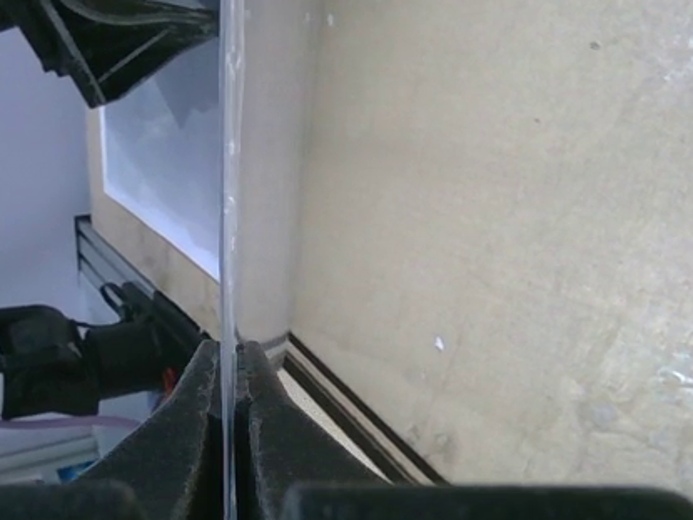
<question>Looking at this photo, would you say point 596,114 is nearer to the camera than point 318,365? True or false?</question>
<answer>true</answer>
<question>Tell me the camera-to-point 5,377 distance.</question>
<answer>Close to 20.2 inches.</answer>
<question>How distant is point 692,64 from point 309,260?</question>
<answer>It comes to 9.0 inches.</answer>
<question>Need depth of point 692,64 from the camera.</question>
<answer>I'd estimate 8.7 inches.</answer>
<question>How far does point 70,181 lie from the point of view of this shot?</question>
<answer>Its depth is about 32.3 inches.</answer>
